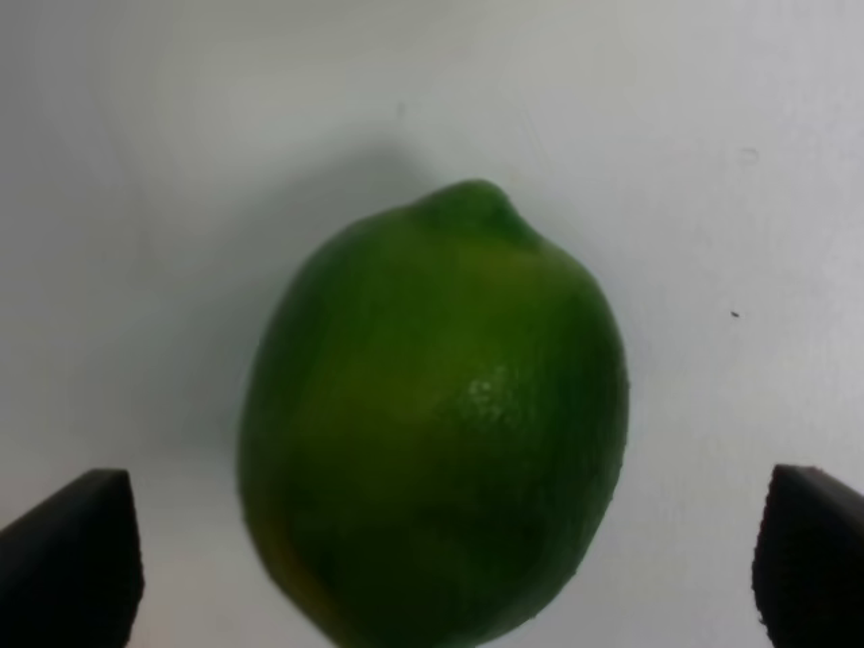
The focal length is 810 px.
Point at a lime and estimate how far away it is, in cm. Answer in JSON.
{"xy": [436, 420], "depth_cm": 11.7}
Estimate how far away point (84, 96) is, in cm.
17.2
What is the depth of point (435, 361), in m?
0.118
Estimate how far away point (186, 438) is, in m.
0.185
